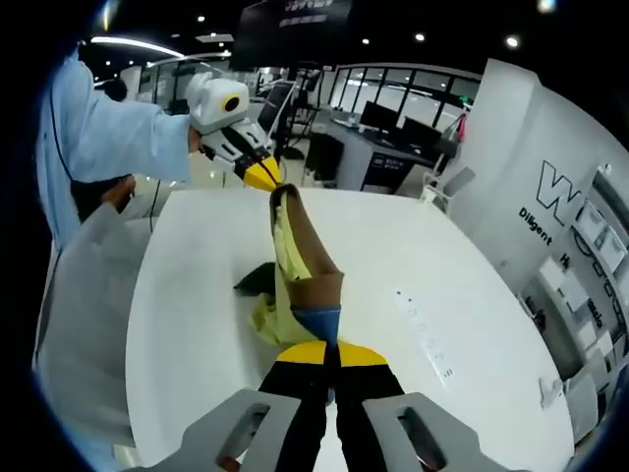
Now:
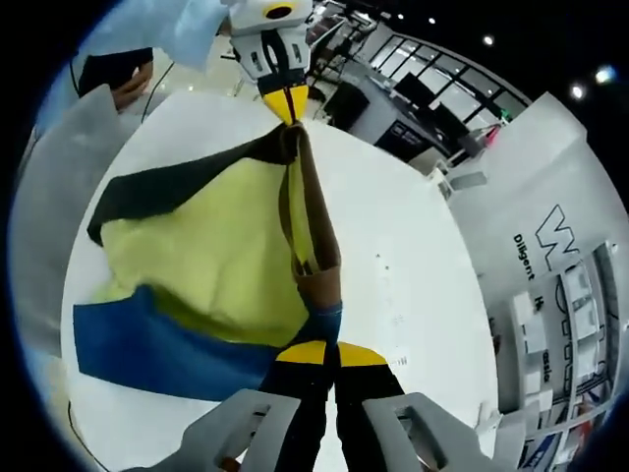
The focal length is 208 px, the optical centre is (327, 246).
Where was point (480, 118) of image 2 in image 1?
[446, 114]
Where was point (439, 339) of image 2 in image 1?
[477, 341]
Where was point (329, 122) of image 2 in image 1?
[315, 177]
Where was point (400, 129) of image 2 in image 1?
[380, 159]
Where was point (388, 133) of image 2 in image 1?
[371, 168]
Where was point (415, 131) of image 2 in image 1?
[393, 156]
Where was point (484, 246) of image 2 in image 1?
[495, 235]
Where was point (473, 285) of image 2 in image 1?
[494, 279]
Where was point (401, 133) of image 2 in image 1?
[382, 163]
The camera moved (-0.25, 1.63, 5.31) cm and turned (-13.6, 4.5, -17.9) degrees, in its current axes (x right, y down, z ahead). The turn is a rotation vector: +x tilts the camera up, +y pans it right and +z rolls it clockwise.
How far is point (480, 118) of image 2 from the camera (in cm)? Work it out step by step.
In image 1: (446, 114)
Lens distortion: too large to triangulate
Estimated depth ≈ 226.0 cm
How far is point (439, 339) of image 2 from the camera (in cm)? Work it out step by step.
In image 1: (477, 341)
Lens distortion: too large to triangulate
Estimated depth ≈ 41.8 cm
